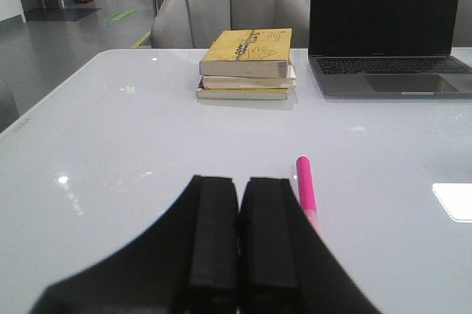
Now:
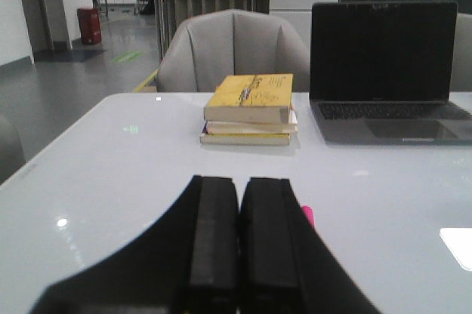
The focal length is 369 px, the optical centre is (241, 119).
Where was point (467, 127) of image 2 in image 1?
[468, 80]
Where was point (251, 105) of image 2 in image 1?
[248, 59]
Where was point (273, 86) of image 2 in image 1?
[270, 40]
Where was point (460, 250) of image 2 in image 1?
[456, 199]
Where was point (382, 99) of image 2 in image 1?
[383, 54]
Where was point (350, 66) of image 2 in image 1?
[350, 20]
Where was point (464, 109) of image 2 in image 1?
[466, 63]
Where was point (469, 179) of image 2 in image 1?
[468, 132]
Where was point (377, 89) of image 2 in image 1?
[378, 44]
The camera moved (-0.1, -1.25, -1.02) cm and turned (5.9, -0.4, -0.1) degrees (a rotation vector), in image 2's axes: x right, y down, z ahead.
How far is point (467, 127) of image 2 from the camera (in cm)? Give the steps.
Match in image 1: (468, 80)
Lens distortion: small
Without the rotation = (468, 80) rotated by (-5.9, 0.4, 0.1) degrees = (470, 118)
Parallax in y = 118 - 127 = -9 px, too small to triangulate
Estimated depth ≈ 66.6 cm
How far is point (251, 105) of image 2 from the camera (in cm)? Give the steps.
Match in image 1: (248, 59)
Lens distortion: small
Without the rotation = (248, 59) rotated by (-5.9, 0.4, 0.1) degrees = (251, 98)
Parallax in y = 98 - 105 = -7 px, too small to triangulate
Estimated depth ≈ 61.4 cm
